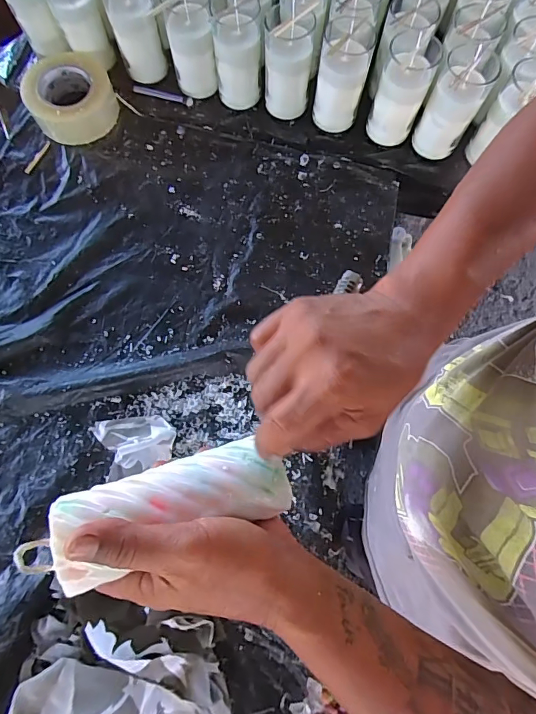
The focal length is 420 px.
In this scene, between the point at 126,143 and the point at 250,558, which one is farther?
the point at 126,143

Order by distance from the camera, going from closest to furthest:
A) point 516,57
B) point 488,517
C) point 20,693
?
point 488,517, point 20,693, point 516,57

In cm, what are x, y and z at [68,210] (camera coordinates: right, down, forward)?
(-29.4, -21.7, 61.0)

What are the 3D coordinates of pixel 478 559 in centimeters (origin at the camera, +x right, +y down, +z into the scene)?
(13.6, 13.1, 28.1)

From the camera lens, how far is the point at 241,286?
0.583 m

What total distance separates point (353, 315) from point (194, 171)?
0.478 meters

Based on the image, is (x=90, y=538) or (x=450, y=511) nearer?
(x=90, y=538)

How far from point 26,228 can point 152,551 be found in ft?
1.832

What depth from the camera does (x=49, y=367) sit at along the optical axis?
1.843ft

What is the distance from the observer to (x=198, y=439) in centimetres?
54.4

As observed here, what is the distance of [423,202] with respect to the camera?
0.700 m

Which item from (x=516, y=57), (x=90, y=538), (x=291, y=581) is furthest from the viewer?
(x=516, y=57)

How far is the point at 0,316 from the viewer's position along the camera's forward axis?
0.569m

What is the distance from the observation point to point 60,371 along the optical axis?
557 millimetres

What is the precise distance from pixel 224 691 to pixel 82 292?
1.678 feet

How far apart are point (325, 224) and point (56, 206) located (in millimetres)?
396

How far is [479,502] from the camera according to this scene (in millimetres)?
276

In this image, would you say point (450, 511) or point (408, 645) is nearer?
point (408, 645)

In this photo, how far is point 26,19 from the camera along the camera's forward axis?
600 millimetres

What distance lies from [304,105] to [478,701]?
0.679m

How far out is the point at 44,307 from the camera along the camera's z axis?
57.7cm

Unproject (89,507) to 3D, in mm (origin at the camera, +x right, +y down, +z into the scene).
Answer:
(-102, 85, 243)

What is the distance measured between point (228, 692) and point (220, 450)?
1.206 feet
